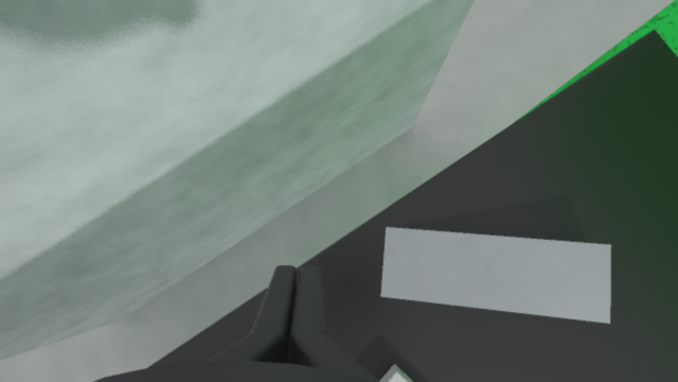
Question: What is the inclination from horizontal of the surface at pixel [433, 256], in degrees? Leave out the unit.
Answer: 10

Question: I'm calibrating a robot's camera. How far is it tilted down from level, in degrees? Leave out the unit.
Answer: 83

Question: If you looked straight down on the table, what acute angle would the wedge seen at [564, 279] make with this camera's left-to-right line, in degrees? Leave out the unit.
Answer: 5

